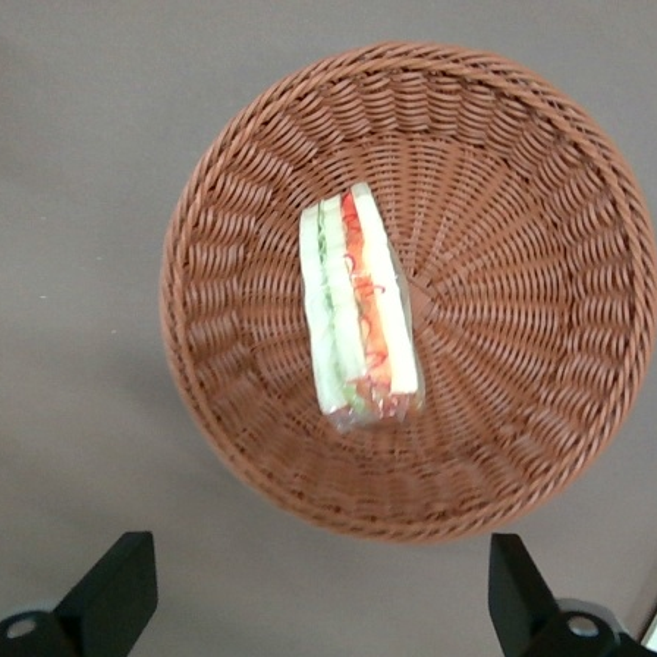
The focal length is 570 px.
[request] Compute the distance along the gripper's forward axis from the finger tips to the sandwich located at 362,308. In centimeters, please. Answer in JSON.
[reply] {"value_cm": 13.4}
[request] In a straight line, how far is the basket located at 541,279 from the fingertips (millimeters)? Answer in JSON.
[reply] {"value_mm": 263}
